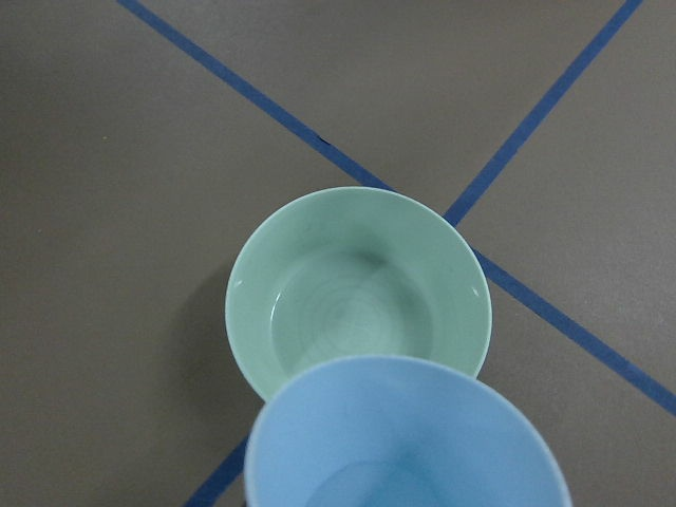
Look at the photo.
### i need the depth for the point at (37, 400)
Give it in metres. Format: JSON
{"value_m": 0.241}

### At what distance from the camera does the point at (19, 385) appear in metres? Format: JSON
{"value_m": 0.243}

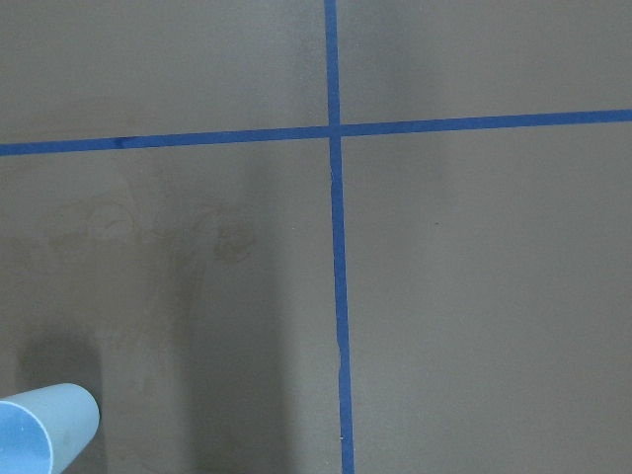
### i need the depth for the point at (427, 407)
Give it in metres. Format: JSON
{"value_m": 0.384}

### At what distance from the camera does the point at (469, 425) appear in metres? Format: JSON
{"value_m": 0.382}

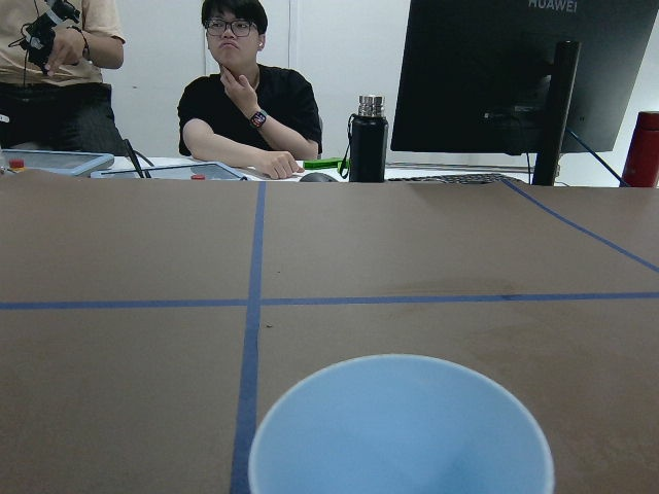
### i need the depth for the point at (367, 120)
Give it in metres. Format: JSON
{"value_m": 0.883}

### At what distance from the camera does the point at (209, 311) appear in metres? Format: JSON
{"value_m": 0.365}

